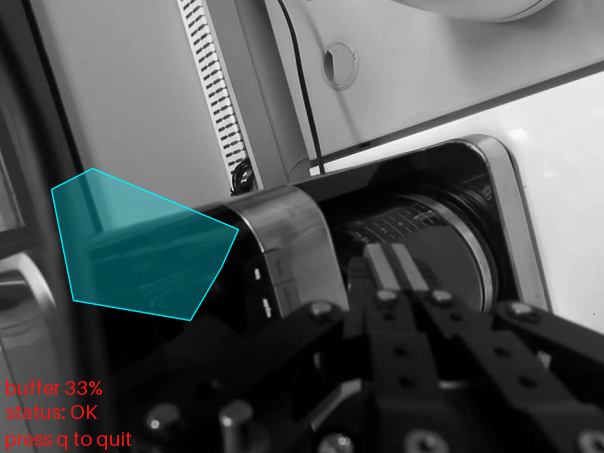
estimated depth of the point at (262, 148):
66 centimeters
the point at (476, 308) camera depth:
34 centimeters
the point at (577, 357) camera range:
11 centimeters
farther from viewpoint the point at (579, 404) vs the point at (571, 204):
the point at (571, 204)
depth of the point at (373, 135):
65 centimeters
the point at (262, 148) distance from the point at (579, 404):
61 centimeters
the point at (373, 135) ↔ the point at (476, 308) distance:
37 centimeters
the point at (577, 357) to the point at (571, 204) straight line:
30 centimeters
